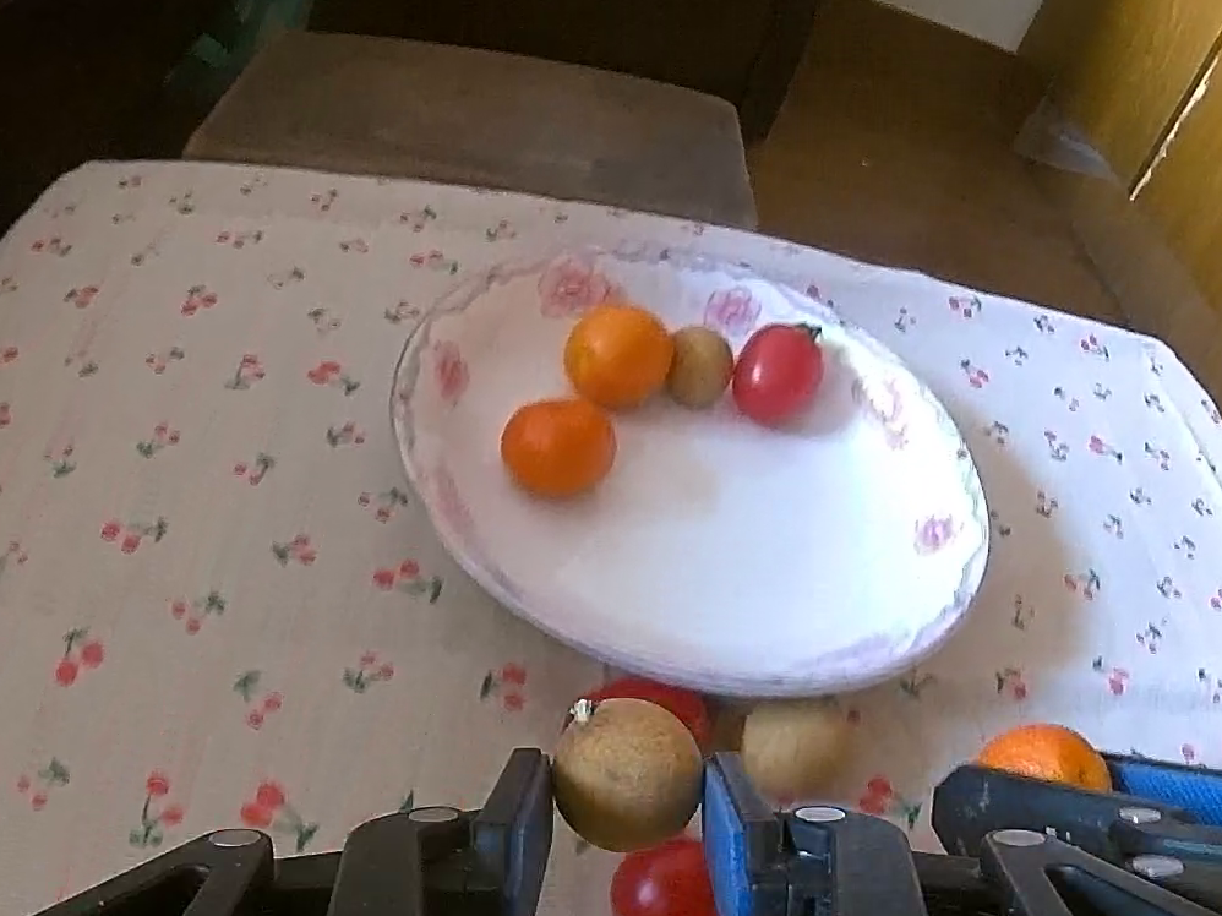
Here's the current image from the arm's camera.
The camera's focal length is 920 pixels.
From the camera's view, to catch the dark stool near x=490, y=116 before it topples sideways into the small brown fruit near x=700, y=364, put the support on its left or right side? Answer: right
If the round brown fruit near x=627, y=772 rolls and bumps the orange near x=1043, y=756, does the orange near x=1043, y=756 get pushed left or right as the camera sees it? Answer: right
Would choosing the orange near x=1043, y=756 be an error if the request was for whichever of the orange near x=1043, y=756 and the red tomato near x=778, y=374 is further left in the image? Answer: yes
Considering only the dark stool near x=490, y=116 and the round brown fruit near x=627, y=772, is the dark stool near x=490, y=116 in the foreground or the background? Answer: the background
